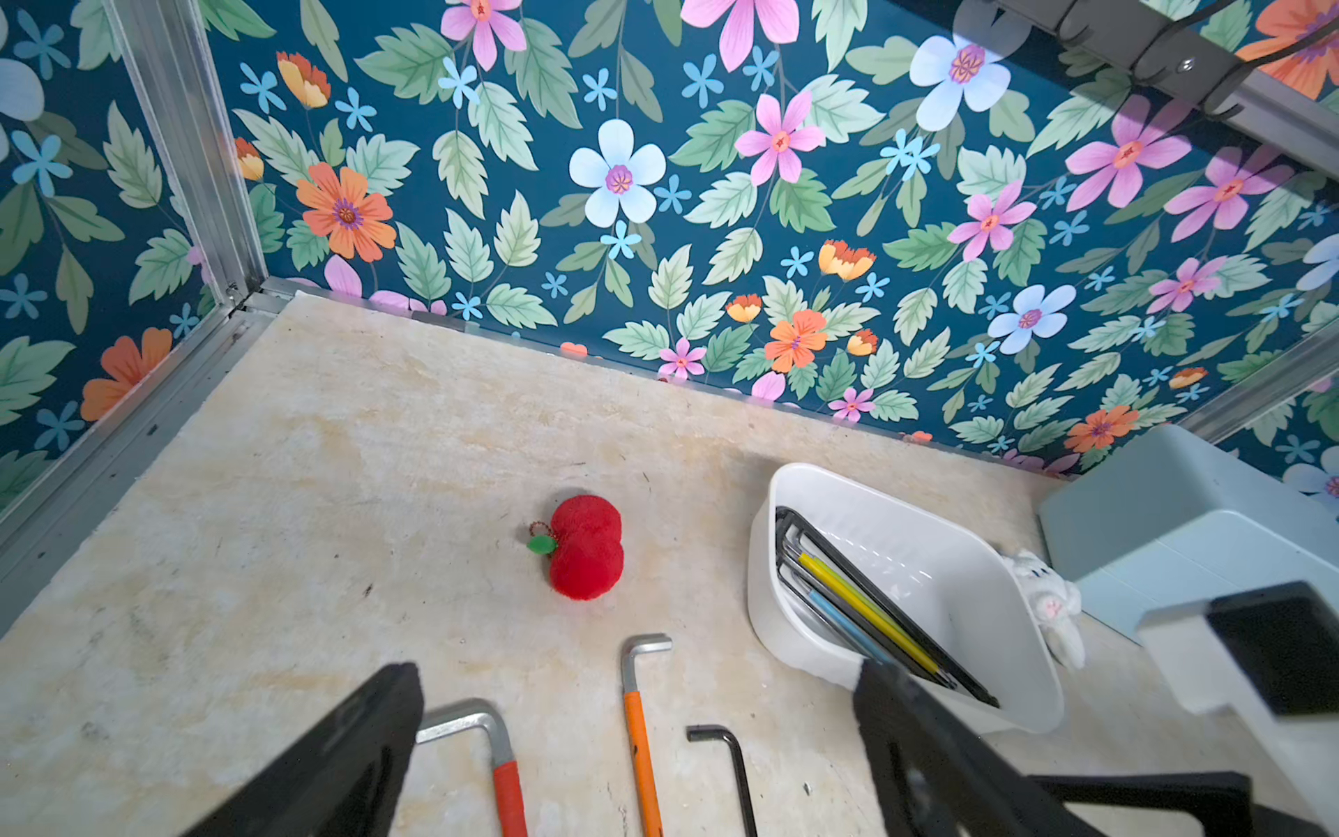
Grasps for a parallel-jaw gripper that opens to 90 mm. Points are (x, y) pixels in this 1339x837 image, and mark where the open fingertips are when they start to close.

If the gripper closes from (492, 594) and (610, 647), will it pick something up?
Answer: No

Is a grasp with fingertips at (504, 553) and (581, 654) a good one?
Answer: No

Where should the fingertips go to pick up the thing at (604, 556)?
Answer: [[524, 529], [630, 574]]

